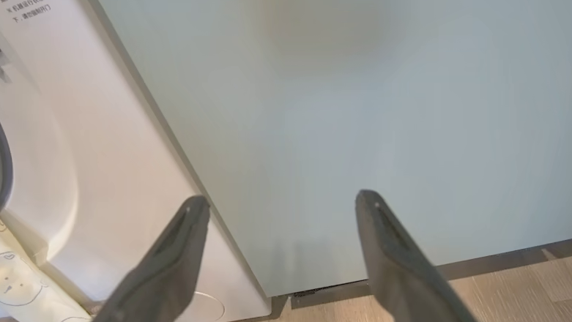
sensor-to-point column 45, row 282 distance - 42 centimetres.
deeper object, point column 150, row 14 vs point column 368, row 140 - Point column 368, row 140.
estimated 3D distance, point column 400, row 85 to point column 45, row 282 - 46 centimetres.
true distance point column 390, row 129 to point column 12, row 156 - 35 centimetres.
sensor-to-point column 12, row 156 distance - 33 centimetres.
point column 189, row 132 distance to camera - 30 centimetres.
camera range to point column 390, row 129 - 31 centimetres.
